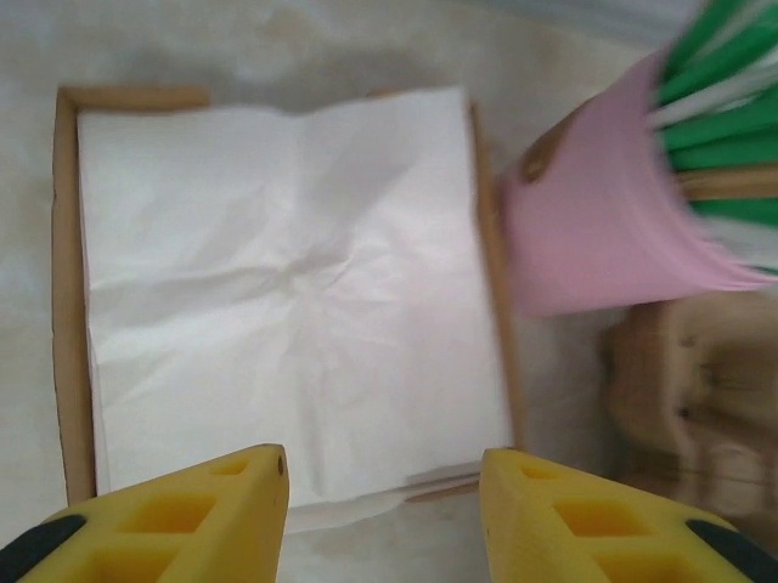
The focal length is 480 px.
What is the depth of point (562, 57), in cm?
35.8
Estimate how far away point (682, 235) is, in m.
0.166
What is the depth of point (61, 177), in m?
0.212
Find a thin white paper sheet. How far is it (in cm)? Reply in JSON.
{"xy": [287, 294], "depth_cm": 23.0}
